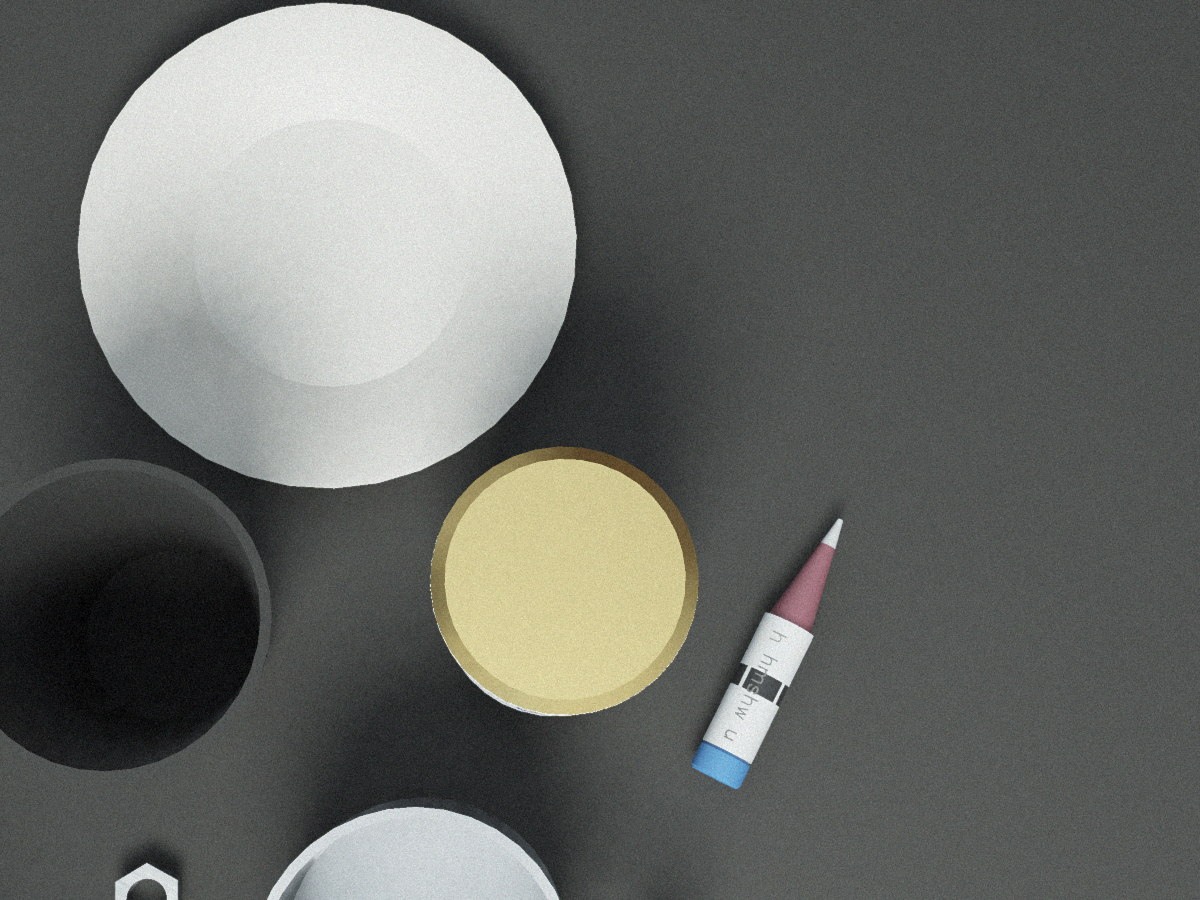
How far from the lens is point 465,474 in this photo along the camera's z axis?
2.229ft

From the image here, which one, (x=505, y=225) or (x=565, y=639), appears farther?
(x=505, y=225)

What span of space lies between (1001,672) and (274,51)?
314 mm

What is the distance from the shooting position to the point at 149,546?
0.657 metres

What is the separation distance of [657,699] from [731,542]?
0.057 metres

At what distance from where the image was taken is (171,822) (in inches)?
26.00

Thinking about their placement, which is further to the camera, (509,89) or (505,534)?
(509,89)

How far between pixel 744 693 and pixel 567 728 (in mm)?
59

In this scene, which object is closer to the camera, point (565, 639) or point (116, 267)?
point (565, 639)

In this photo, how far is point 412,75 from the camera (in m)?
0.683

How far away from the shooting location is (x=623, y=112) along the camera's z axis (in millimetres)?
698

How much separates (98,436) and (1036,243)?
319 millimetres

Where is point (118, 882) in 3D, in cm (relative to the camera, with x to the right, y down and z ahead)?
(-15.0, 13.5, 64.7)

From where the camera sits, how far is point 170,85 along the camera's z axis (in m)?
0.674

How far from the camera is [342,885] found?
65.6cm

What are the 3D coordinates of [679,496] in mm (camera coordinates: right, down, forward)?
(26, 15, 682)

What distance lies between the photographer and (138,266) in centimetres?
67.1
